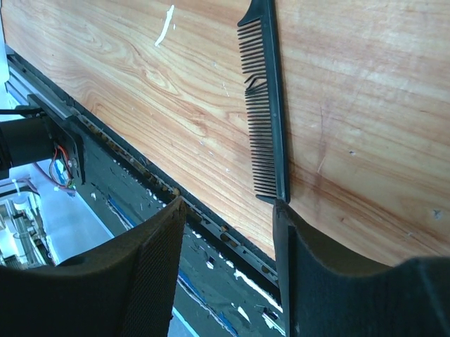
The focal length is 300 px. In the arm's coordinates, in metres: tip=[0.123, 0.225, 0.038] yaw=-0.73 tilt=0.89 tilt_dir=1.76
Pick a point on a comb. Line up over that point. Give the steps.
Comb: at (258, 24)
Where the gripper would land: (267, 189)
Gap right in the image ≈ -0.007 m
Gap up in the image ≈ 0.083 m
Image right, in the arm's axes = (cos(yaw), sin(yaw)) = (cos(-0.73), sin(-0.73)) = (0.745, -0.667)
Image up, in the arm's axes = (-sin(yaw), cos(yaw)) = (0.667, 0.745)
Move = gap right · image right + gap up · image up = -0.007 · (0.745, -0.667) + 0.083 · (0.667, 0.745) = (0.050, 0.067) m
Target = tip + move = (0.123, 0.225) + (0.050, 0.067) = (0.173, 0.292) m
Distance to move = √(0.050² + 0.067²) = 0.084 m
Lined up already (within 0.02 m)? 0.084 ≥ 0.02, so no
